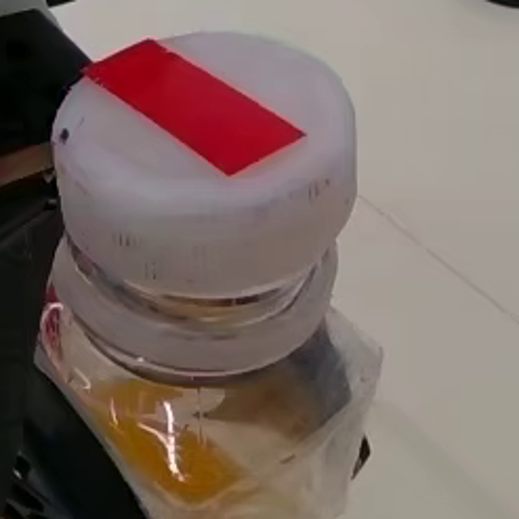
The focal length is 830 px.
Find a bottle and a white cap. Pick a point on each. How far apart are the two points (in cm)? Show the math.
Bottle: at (196, 339), depth ≈ 11.3 cm
White cap: at (177, 227), depth ≈ 9.9 cm
Difference in the image plane ≈ 1.7 cm
Depth difference = 11.3 - 9.9 = 1.4 cm
Distance = √(difference in the image plane² + depth difference²) = √(1.7² + 1.4²) = 2.2 cm
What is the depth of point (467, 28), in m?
0.594
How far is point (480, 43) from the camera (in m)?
0.576
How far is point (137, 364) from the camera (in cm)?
11.6
